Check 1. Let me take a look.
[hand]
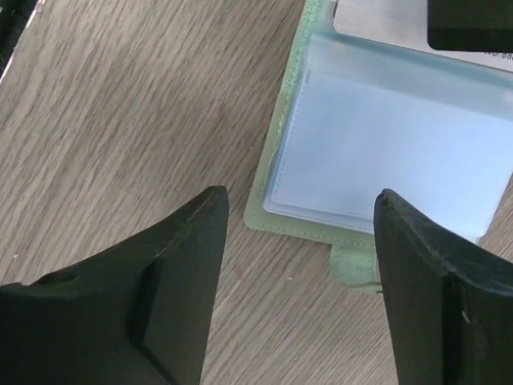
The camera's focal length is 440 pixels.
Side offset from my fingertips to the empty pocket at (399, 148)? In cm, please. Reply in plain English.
Just about 4.0 cm to the right.
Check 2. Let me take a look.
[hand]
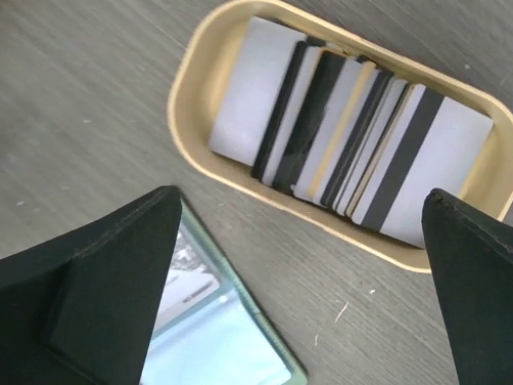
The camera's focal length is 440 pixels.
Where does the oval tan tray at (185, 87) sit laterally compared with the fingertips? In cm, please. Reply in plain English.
That's 6.5 cm to the left.
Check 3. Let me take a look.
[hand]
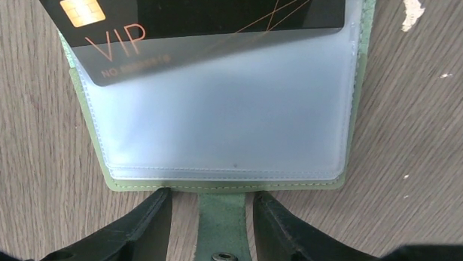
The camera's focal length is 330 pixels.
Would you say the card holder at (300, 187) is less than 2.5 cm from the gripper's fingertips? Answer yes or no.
No.
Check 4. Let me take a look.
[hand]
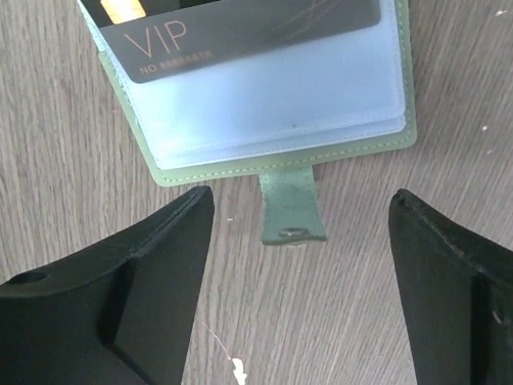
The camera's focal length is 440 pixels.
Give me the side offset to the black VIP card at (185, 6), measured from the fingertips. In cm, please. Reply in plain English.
It comes to 3.3 cm to the left.
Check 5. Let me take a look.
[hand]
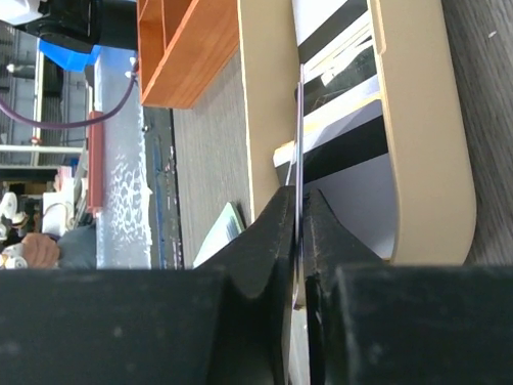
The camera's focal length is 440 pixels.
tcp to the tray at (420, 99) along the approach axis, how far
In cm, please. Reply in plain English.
2.3 cm from the fingertips.
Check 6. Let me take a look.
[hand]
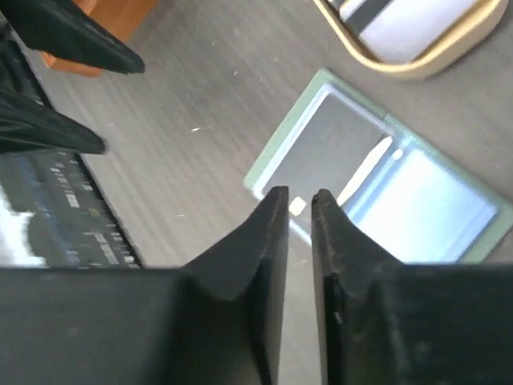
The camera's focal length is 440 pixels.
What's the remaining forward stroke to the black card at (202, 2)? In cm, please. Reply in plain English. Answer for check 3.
Around 1.4 cm to go.
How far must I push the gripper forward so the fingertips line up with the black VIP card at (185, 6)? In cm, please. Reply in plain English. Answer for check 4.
The black VIP card at (185, 6): 3.5 cm.
